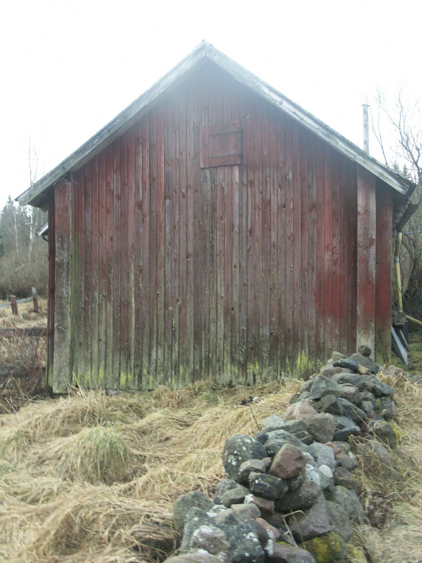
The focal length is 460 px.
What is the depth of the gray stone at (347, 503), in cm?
293.9
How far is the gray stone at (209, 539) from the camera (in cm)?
201.8
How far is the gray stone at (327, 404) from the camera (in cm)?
380.5
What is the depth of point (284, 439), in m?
2.965
